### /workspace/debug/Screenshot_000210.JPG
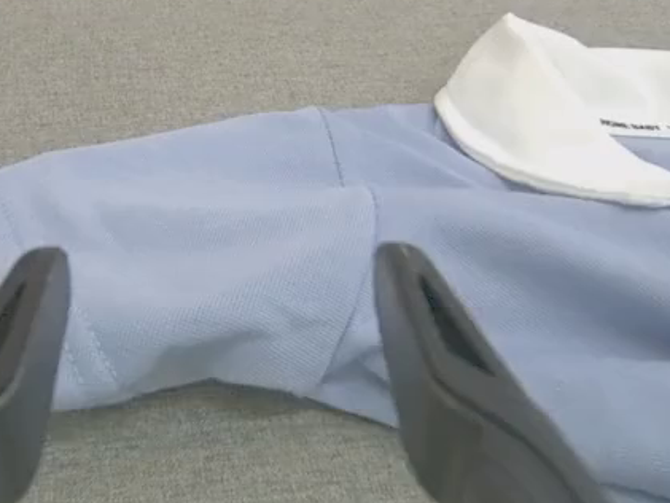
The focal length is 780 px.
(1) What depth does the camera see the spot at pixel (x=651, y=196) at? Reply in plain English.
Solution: Somewhere near 27.1 centimetres.
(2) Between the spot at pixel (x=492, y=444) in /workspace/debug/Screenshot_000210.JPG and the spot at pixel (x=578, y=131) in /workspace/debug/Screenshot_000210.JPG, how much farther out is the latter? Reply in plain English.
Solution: Roughly 20.7 centimetres.
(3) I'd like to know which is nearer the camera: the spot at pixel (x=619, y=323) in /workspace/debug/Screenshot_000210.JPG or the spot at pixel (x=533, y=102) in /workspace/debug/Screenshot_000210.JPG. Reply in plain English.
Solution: The spot at pixel (x=619, y=323) in /workspace/debug/Screenshot_000210.JPG, it seems.
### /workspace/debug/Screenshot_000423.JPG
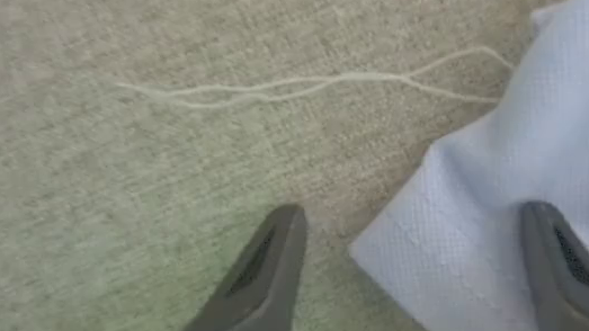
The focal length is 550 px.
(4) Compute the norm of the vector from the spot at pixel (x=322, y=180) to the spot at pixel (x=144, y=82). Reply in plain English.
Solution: They're about 3.6 centimetres apart.
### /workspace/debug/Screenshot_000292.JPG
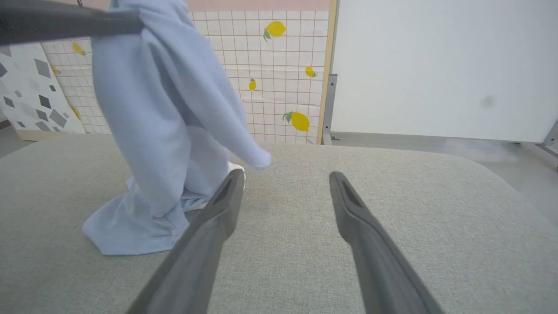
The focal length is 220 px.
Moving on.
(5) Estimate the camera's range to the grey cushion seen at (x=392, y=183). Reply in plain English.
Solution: Maybe 35.0 centimetres.
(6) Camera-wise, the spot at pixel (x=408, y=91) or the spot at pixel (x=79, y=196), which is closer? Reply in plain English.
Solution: I'd say the spot at pixel (x=79, y=196).
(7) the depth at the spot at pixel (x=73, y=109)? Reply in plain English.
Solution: It's about 106.5 centimetres away.
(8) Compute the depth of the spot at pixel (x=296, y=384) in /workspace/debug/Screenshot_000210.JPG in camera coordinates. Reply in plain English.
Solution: About 20.9 centimetres from the camera.
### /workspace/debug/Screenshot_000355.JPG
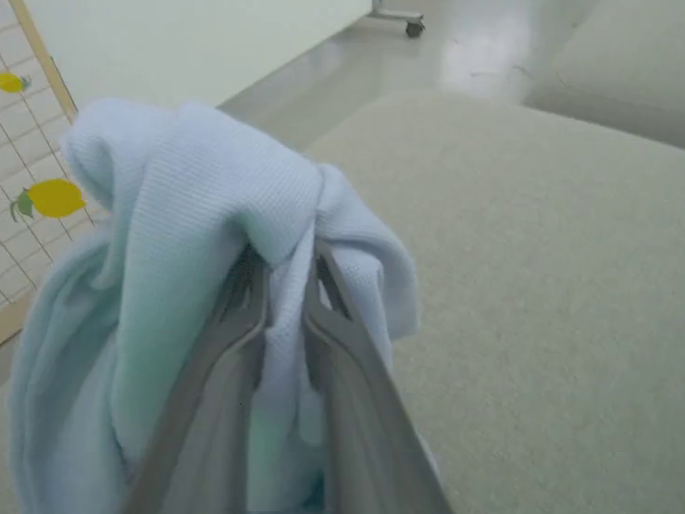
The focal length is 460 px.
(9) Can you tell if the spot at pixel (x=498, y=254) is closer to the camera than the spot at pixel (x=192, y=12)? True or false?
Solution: true
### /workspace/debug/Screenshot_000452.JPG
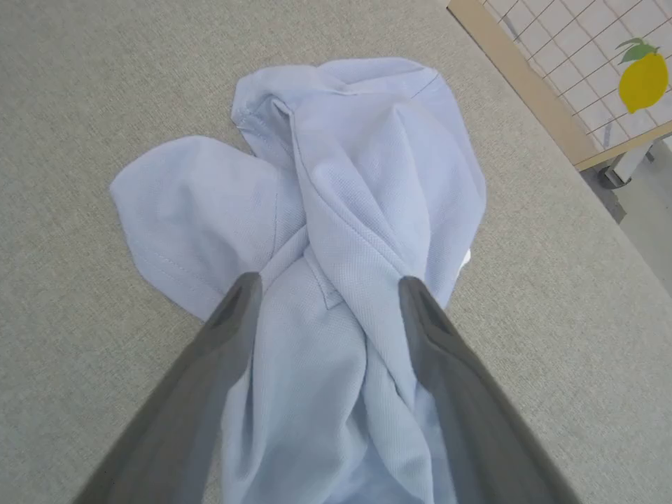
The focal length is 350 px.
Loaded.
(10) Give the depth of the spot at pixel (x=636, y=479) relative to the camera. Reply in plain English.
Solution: 26.3 centimetres from the camera.
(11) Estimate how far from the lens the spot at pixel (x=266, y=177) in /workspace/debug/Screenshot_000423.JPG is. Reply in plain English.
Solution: Close to 10.3 centimetres.
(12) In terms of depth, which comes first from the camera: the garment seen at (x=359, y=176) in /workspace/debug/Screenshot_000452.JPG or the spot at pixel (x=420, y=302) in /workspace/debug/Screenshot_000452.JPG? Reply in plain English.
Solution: The closer one is the spot at pixel (x=420, y=302) in /workspace/debug/Screenshot_000452.JPG.
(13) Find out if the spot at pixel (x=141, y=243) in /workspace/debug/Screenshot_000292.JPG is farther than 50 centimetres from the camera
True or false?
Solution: false
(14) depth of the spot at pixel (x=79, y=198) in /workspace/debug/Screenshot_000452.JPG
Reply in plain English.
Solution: The depth is 18.8 centimetres.
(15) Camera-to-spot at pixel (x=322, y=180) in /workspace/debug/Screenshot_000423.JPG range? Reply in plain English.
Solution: I'd estimate 10.2 centimetres.
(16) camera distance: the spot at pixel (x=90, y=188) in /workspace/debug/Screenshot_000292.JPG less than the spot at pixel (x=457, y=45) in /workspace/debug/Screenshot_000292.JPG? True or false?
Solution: true
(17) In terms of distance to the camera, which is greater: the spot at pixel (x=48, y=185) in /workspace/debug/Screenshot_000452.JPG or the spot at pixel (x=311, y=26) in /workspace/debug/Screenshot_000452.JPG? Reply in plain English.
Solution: The farther one is the spot at pixel (x=311, y=26) in /workspace/debug/Screenshot_000452.JPG.
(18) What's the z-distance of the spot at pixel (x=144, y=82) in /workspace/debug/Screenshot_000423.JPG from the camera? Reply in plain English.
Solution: Somewhere near 10.5 centimetres.
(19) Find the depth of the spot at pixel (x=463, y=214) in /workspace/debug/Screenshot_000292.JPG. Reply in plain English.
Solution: Somewhere near 29.5 centimetres.
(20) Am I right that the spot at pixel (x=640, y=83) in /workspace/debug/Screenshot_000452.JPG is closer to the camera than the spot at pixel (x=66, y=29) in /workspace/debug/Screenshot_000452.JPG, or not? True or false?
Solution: false
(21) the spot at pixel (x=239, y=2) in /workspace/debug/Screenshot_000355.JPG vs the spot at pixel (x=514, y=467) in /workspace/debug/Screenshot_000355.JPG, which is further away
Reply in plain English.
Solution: The spot at pixel (x=239, y=2) in /workspace/debug/Screenshot_000355.JPG is farther.
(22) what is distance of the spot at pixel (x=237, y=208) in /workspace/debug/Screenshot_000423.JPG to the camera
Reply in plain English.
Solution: 10.4 centimetres from the camera.
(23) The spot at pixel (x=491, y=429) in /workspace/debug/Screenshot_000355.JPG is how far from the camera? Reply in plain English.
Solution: About 31.1 centimetres.
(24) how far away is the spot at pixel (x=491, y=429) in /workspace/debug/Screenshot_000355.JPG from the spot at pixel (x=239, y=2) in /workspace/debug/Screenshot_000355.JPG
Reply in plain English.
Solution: That's roughly 105.9 centimetres.
